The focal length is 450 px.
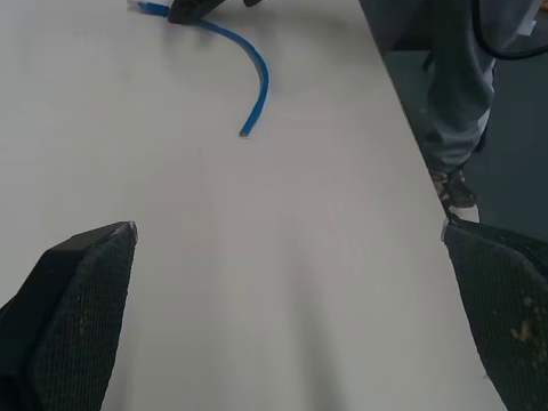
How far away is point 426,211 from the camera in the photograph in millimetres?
254

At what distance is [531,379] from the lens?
73mm

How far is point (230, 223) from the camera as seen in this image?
23.5 cm

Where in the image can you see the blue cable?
(257,59)

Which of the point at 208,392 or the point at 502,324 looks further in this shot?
the point at 208,392

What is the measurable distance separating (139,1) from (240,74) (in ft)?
0.486

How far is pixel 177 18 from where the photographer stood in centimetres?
37.6

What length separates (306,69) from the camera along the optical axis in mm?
345

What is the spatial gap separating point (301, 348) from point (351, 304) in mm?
33

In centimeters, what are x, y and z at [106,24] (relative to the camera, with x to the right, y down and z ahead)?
(-14.5, -15.7, 37.8)

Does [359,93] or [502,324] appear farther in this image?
[359,93]

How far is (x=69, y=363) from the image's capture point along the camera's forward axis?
6.6 cm

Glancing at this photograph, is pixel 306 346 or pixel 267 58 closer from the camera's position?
pixel 306 346

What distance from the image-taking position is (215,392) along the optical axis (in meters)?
0.175

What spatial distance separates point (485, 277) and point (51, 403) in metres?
0.075

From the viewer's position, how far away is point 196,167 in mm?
264

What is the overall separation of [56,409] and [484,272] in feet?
0.248

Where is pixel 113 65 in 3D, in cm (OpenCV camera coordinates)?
(-12.3, -10.8, 33.7)
